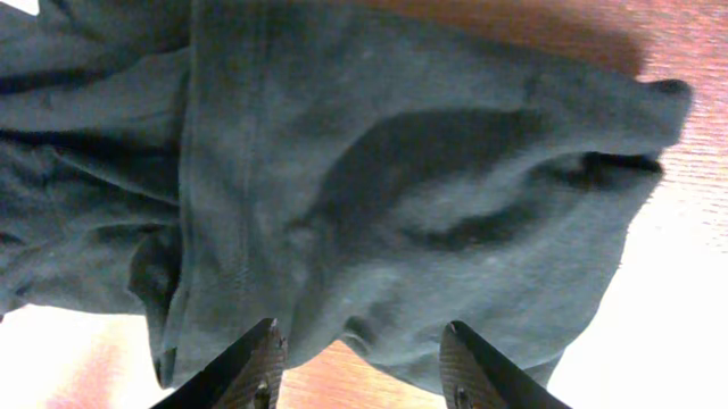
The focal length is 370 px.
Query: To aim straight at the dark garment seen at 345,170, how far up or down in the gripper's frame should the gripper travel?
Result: up 0.018 m
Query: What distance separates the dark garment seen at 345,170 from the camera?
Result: roughly 0.157 m
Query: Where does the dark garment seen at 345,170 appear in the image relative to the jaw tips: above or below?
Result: above
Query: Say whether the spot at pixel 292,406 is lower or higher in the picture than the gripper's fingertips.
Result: lower
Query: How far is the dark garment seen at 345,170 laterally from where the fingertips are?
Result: left 0.007 m
